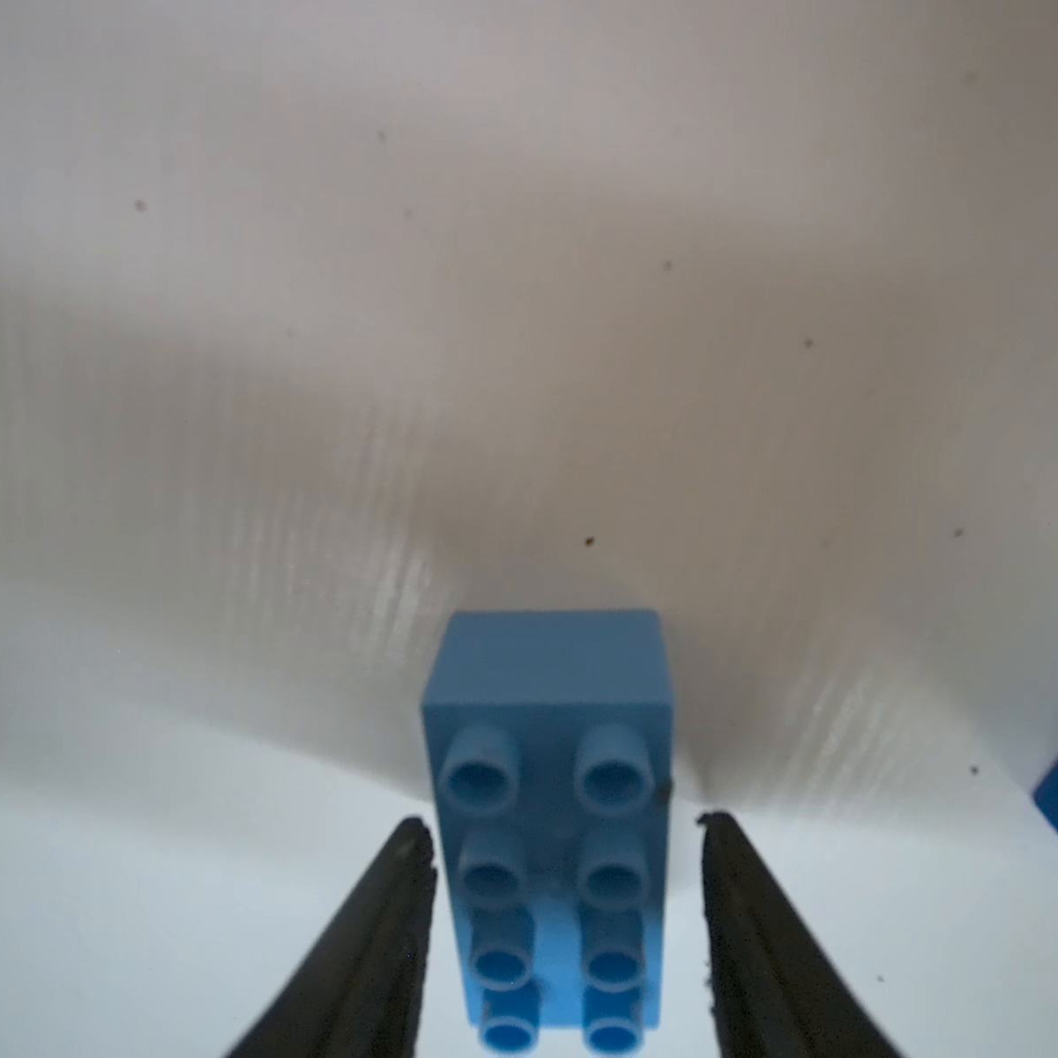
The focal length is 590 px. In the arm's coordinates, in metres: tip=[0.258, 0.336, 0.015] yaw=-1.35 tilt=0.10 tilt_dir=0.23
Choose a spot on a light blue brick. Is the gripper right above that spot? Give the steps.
Light blue brick: pixel (547, 697)
Where the gripper would land: (553, 860)
Gap right in the image: about 0.000 m
Gap up in the image: about 0.037 m
Image right, in the arm's axes = (cos(yaw), sin(yaw)) = (cos(-1.35), sin(-1.35)) = (0.219, -0.976)
Image up, in the arm's axes = (-sin(yaw), cos(yaw)) = (0.976, 0.219)
Move = gap right * image right + gap up * image up = 0.000 * (0.219, -0.976) + 0.037 * (0.976, 0.219) = (0.036, 0.008) m
Target = tip + move = (0.258, 0.336) + (0.036, 0.008) = (0.294, 0.344) m
Distance to move = sqrt(0.036^2 + 0.008^2) = 0.037 m
Lined up (within 0.02 m)? 0.037 >= 0.02, so no
